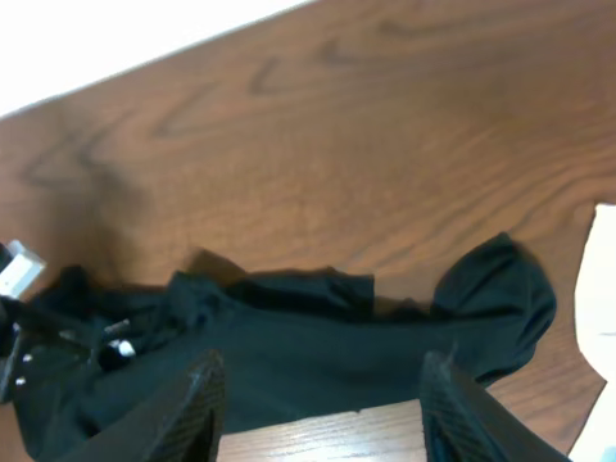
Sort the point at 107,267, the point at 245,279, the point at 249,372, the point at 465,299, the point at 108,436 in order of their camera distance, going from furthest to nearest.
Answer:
1. the point at 107,267
2. the point at 245,279
3. the point at 249,372
4. the point at 465,299
5. the point at 108,436

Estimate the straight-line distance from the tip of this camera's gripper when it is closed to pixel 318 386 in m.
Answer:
0.337

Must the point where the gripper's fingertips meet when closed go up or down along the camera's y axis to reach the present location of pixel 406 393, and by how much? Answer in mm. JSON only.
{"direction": "down", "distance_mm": 121}

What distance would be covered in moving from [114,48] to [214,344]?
38.4 cm

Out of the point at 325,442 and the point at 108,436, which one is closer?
the point at 108,436

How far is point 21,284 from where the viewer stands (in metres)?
0.371

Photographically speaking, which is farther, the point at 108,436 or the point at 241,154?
the point at 241,154

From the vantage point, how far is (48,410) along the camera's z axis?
1.512ft

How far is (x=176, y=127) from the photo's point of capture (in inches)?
20.53

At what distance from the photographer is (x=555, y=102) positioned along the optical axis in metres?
0.414

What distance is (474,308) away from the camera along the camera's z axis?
1.267ft

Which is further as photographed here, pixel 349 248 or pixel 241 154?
pixel 241 154

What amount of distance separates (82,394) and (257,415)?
0.622 feet

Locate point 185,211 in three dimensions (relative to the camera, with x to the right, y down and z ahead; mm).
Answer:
(-144, -23, 495)

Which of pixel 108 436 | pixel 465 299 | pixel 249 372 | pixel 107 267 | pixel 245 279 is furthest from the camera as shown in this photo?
pixel 107 267

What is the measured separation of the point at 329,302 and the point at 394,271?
0.074 metres

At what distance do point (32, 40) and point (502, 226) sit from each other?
561mm

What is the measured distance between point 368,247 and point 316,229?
6.0 centimetres

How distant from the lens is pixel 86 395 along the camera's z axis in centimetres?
44.7

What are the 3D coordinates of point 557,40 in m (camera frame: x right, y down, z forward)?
(0.264, -0.202, 0.426)

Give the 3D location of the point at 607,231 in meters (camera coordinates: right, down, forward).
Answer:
(0.282, 0.001, 0.378)

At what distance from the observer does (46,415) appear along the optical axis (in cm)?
46.1

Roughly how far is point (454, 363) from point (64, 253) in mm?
472

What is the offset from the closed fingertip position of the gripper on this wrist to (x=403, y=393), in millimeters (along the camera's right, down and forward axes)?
(88, 121, 300)

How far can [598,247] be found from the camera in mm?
378

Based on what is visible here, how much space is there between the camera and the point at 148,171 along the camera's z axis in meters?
0.519

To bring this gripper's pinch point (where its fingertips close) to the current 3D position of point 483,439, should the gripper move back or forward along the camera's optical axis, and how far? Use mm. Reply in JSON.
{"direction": "back", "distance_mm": 35}
